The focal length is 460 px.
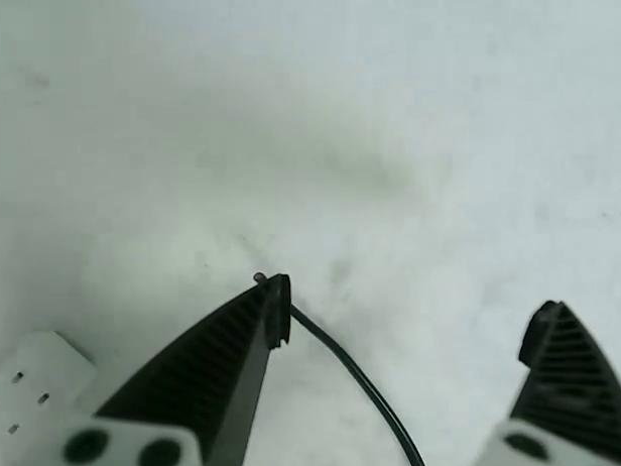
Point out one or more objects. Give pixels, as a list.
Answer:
- white outlet strip (25, 391)
- black wire (357, 380)

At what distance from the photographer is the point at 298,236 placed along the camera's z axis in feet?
0.596

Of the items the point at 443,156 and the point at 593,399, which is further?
the point at 443,156

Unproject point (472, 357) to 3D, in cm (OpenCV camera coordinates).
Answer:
(6.6, 5.1, 19.0)

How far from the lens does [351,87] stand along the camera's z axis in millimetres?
164

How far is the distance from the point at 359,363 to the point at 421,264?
0.166 ft

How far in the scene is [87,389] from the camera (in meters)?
0.205

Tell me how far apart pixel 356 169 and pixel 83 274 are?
0.125m

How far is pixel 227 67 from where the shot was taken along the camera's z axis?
6.51 inches

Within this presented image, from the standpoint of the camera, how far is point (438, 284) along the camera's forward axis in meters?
0.184

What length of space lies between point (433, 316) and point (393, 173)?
6.1 centimetres

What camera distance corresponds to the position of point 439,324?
18.8 cm

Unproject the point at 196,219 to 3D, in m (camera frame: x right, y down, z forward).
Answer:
(-0.046, -0.005, 0.183)

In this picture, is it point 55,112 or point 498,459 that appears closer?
point 498,459

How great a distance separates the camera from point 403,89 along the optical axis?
163mm

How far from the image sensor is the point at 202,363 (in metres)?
0.096

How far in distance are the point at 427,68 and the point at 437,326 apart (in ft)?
0.328
